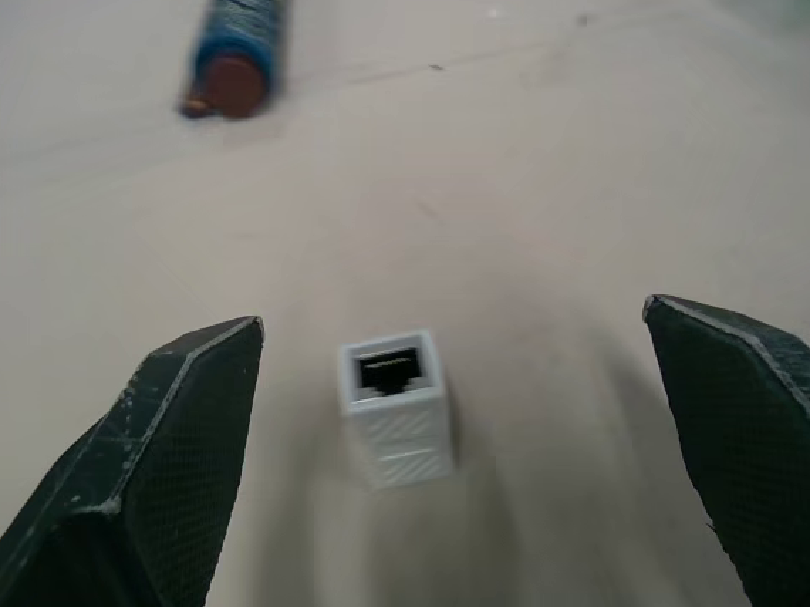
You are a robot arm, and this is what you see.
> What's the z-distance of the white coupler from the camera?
109 millimetres or so.
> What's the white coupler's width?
Something like 20 millimetres.
